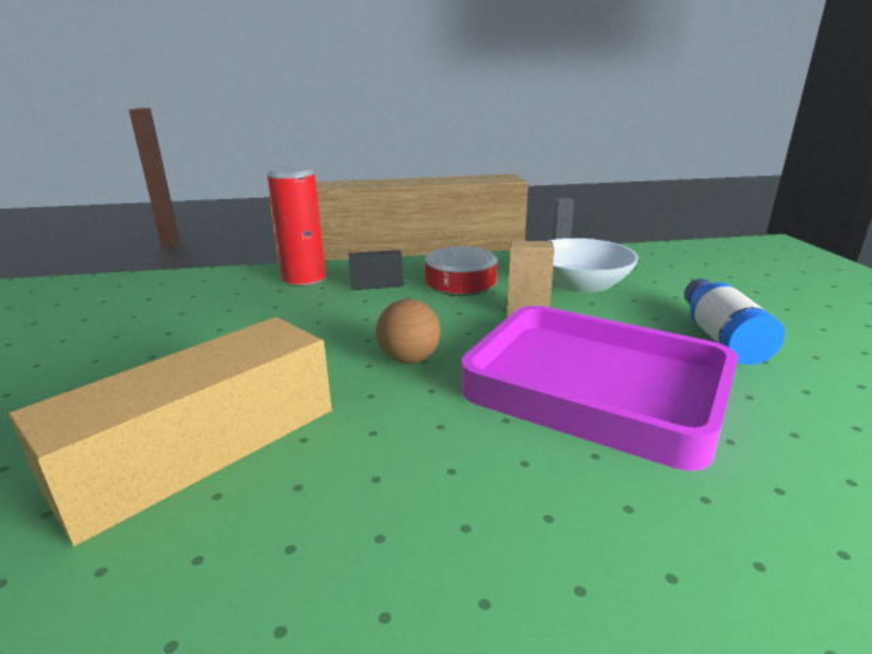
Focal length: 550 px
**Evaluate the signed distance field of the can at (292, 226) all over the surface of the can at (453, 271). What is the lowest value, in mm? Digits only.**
125

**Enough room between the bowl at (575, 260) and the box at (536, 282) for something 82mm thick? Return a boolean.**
False

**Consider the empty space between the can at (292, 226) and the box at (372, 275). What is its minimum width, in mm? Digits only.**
37

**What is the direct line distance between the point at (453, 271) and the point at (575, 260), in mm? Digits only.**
183

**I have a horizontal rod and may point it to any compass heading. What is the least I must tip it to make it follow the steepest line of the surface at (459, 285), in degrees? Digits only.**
90

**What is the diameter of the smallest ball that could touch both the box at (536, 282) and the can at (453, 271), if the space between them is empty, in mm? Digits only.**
47

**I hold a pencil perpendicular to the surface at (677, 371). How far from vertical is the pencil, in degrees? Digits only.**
0

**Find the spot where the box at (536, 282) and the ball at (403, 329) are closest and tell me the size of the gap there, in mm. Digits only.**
102

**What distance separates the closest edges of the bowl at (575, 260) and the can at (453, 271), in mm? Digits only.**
42

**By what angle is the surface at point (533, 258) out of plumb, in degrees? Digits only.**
0

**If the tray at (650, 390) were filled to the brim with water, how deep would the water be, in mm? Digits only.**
20

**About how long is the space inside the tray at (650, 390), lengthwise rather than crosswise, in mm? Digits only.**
173

